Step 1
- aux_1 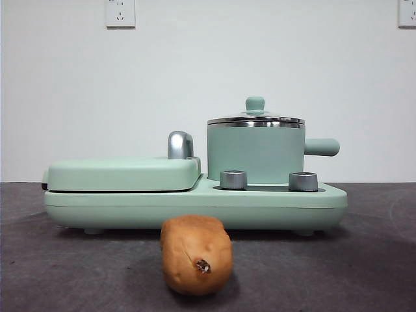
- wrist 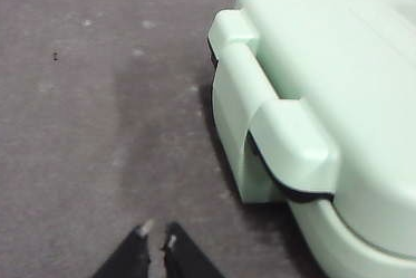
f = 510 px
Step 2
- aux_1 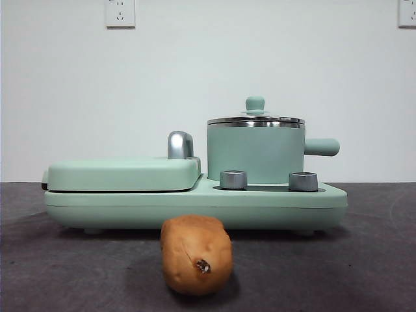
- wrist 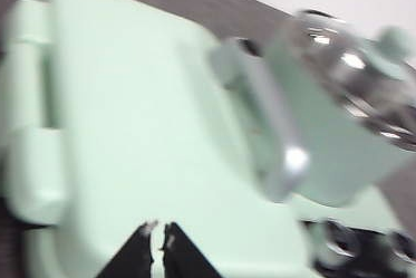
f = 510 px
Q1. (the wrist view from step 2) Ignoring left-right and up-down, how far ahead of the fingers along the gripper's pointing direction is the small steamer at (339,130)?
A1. ~250 mm

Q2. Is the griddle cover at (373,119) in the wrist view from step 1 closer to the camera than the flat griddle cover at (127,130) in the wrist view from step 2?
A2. yes

